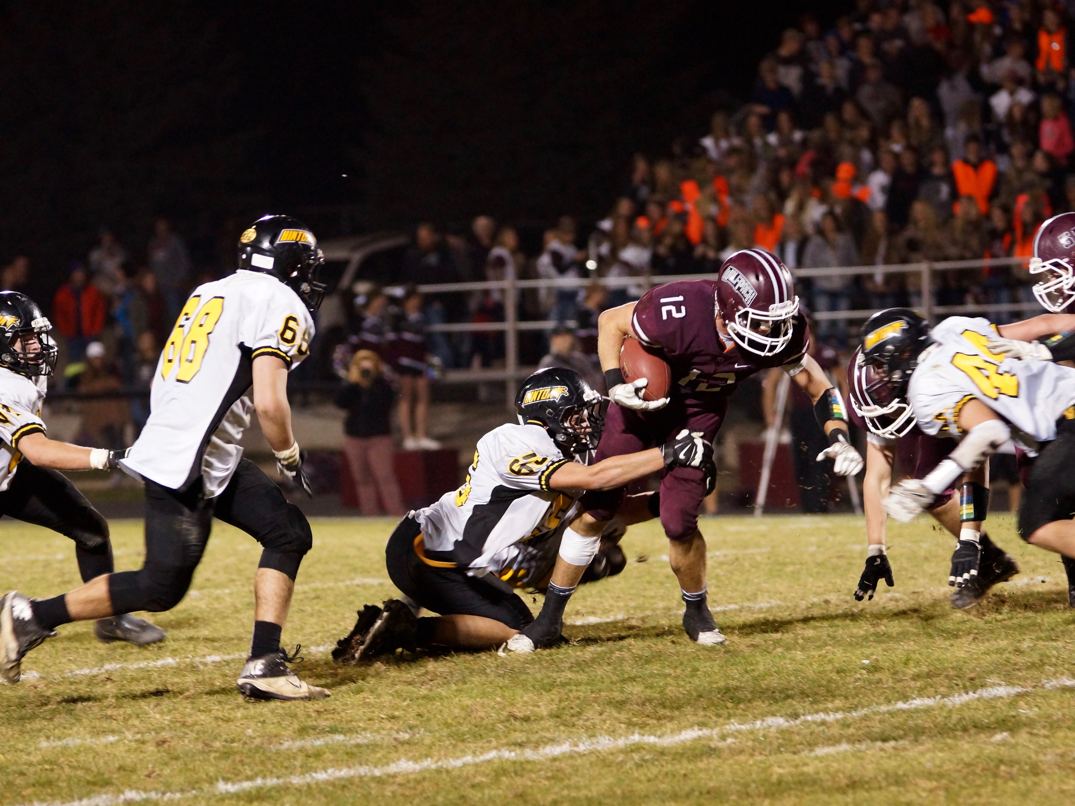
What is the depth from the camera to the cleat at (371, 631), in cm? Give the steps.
Edge pixels: (332, 650), (416, 632)
Physical span parallel to the image plane ≈ 33.1 cm
Span in the image = √((416 − 332)² + (650 − 632)²) = 86 px
Focal length ≈ 7540 px
Depth = focal length × physical span / span in the image = 7540 × 33.1 / 86 = 2902.0 cm
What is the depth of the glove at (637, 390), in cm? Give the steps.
Edge pixels: (609, 390), (669, 400)
Physical span parallel to the image plane ≈ 22.8 cm
Span in the image = √((669 − 609)² + (400 − 390)²) = 61 px
Depth = focal length × physical span / span in the image = 7540 × 22.8 / 61 = 2818.2 cm
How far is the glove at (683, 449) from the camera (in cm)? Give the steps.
Edge pixels: (660, 449), (712, 449)
Physical span parallel to the image plane ≈ 19.9 cm
Span in the image = 712 − 660 = 52 px
Depth = focal length × physical span / span in the image = 7540 × 19.9 / 52 = 2885.5 cm
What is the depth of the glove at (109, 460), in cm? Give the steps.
Edge pixels: (89, 453), (129, 453)
Physical span parallel to the image plane ≈ 15.4 cm
Span in the image = 129 − 89 = 40 px
Depth = focal length × physical span / span in the image = 7540 × 15.4 / 40 = 2902.9 cm
